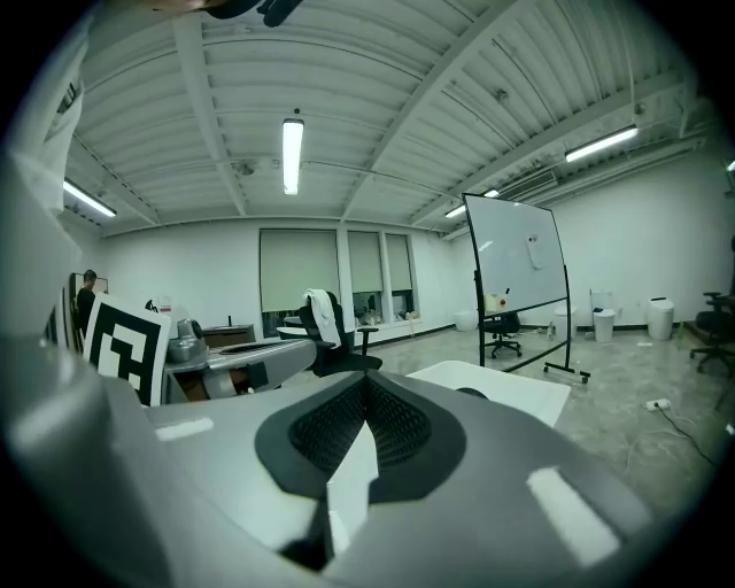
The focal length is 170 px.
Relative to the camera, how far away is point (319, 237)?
3493mm

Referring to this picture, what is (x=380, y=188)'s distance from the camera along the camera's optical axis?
278.3 cm

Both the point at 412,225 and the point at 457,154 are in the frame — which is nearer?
the point at 457,154

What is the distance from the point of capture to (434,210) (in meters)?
3.26

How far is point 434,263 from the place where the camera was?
4.43 metres

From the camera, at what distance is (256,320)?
113.52 inches

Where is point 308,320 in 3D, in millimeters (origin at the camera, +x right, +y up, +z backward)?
(-544, -309, -1570)

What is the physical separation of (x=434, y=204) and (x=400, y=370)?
313.3 cm

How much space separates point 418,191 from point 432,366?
2991mm

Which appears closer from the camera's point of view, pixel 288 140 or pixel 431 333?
pixel 288 140

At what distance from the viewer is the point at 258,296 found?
2.94 meters

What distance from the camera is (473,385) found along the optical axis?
84.7cm

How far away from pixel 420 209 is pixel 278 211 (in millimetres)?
2947

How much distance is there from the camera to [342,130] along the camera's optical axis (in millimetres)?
1540

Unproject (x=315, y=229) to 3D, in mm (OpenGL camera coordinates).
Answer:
(-1061, 1220, -3435)

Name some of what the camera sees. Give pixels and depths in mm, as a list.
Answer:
- whiteboard (517, 270): 1059 mm

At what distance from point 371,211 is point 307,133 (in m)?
2.22

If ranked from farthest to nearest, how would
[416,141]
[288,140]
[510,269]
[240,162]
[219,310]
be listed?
1. [219,310]
2. [416,141]
3. [240,162]
4. [288,140]
5. [510,269]
